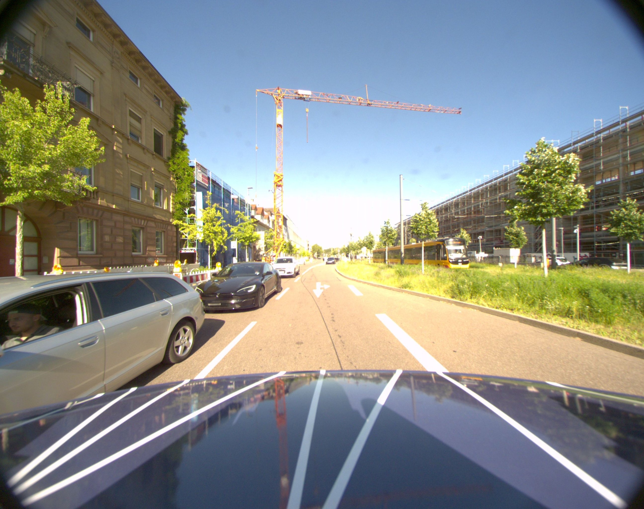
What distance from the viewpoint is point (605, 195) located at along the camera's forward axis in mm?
38440

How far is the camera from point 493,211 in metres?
59.8

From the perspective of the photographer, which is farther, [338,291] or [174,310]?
[338,291]

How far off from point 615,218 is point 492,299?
71.3 feet

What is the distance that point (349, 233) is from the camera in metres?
62.8

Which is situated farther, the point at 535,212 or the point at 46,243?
the point at 46,243

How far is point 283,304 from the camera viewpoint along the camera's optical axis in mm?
7995

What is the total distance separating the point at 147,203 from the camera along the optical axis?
1596 centimetres

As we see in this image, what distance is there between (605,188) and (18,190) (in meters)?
60.2

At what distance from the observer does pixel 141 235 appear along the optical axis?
15.6 meters

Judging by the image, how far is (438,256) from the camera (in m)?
23.8

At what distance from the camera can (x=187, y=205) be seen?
19.0m

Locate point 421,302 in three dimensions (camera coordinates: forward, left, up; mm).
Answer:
(7740, -3361, -1549)

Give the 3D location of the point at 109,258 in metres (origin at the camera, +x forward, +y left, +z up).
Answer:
(12.90, 12.17, -0.06)

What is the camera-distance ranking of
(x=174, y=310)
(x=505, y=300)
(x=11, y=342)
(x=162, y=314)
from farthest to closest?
1. (x=505, y=300)
2. (x=174, y=310)
3. (x=162, y=314)
4. (x=11, y=342)

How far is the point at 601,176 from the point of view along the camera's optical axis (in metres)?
39.1

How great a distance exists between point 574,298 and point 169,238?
2282cm

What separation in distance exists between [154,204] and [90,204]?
4825 mm

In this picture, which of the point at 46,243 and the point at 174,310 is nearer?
the point at 174,310

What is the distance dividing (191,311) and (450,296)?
7675 mm

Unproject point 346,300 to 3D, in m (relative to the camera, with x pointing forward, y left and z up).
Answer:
(8.41, -0.86, -1.62)

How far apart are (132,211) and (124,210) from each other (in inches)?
21.1

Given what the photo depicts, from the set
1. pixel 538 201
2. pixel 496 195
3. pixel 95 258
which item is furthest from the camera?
pixel 496 195
